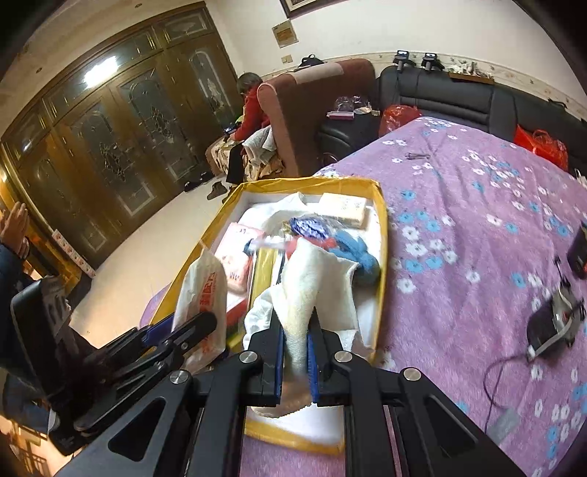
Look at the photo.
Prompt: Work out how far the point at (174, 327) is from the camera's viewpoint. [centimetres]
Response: 15.4 centimetres

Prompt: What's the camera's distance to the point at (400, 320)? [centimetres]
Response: 20.0 centimetres

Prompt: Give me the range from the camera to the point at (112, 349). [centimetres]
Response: 14.2 centimetres

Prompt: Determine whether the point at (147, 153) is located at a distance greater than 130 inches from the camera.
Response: No

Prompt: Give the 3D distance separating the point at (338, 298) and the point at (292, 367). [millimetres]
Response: 52 millimetres

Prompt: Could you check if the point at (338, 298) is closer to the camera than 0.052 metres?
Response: No

